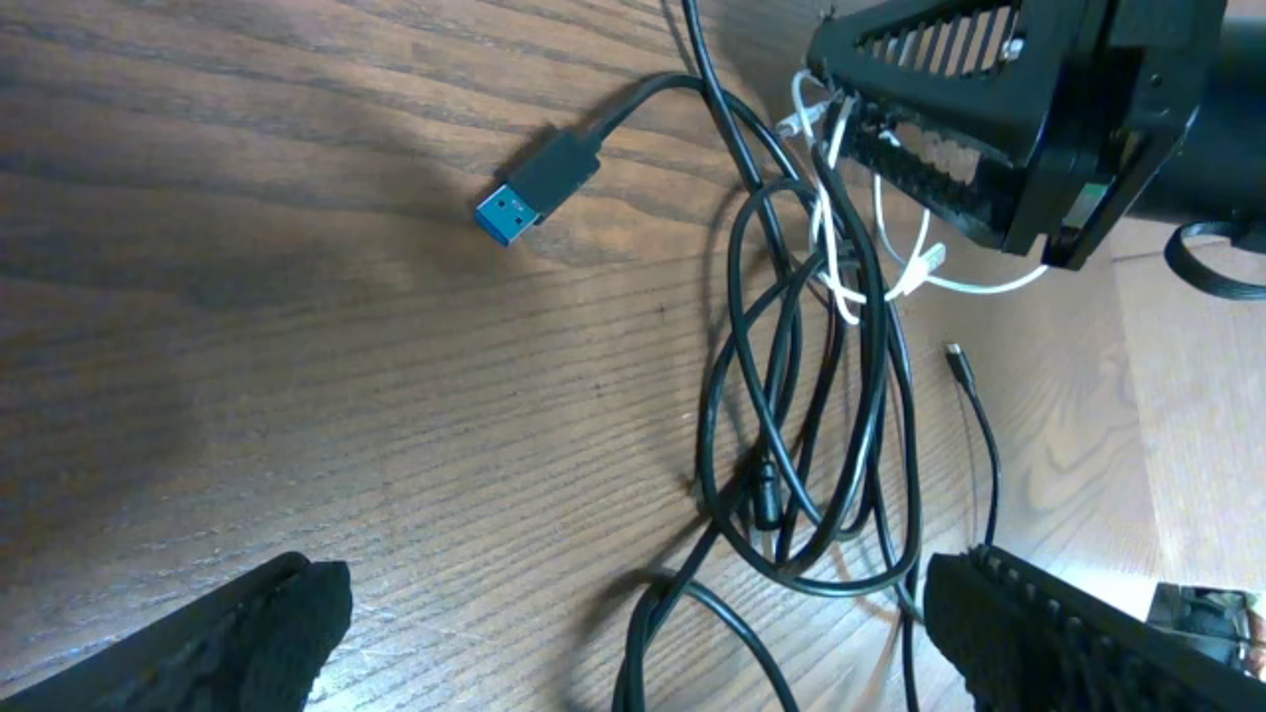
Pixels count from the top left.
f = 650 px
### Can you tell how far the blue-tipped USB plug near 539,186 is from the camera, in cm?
About 17.5 centimetres

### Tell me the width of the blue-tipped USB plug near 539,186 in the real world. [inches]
About 0.6 inches

